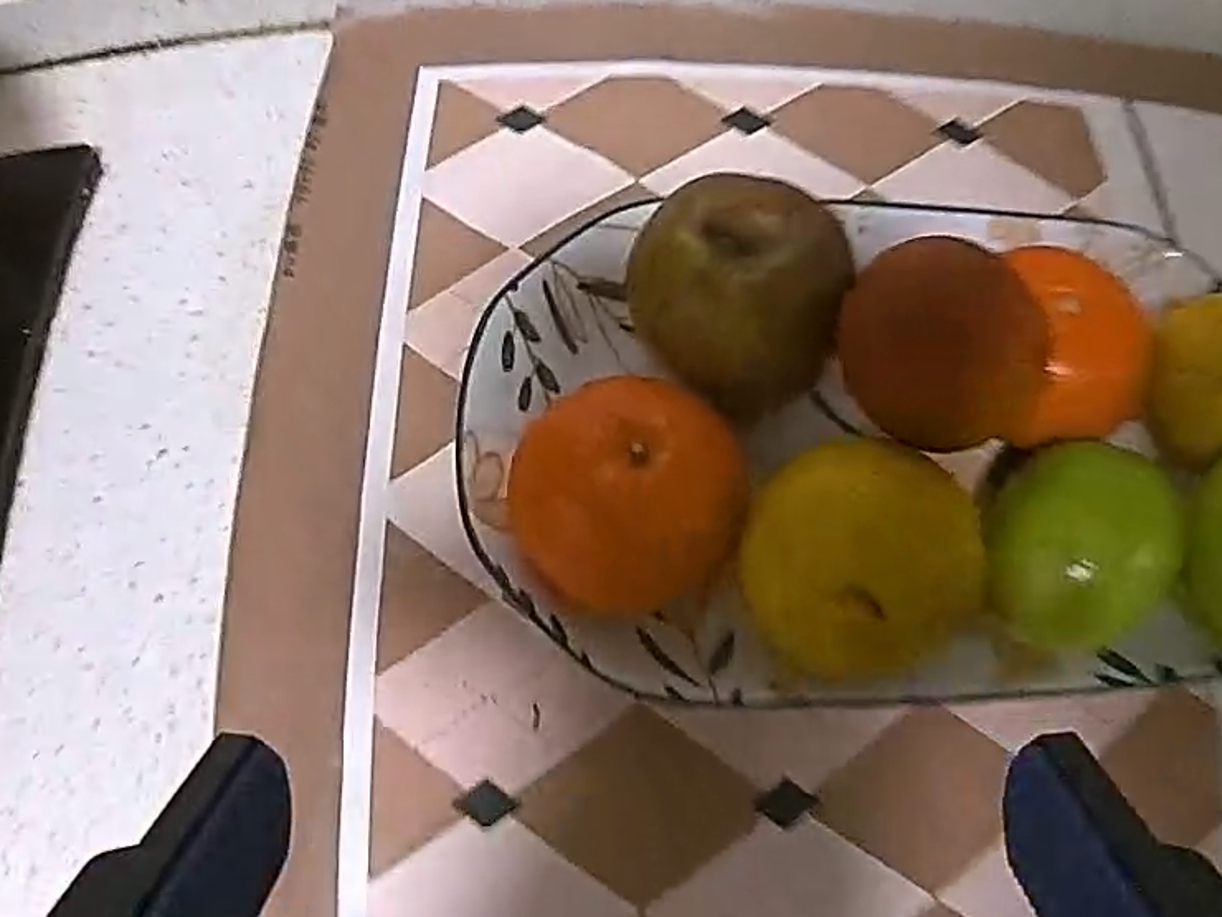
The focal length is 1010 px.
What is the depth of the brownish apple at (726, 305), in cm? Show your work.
Physical size ≈ 6.3 cm
Endpoints: (673, 373), (812, 197)
Apparent size = √((812 - 673)² + (373 - 197)²) = 224 px
Depth = focal length × physical size / apparent size = 1010 × 6.3 / 224 = 28.4 cm
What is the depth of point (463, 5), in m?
0.383
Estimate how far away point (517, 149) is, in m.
0.357
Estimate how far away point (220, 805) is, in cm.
9.6
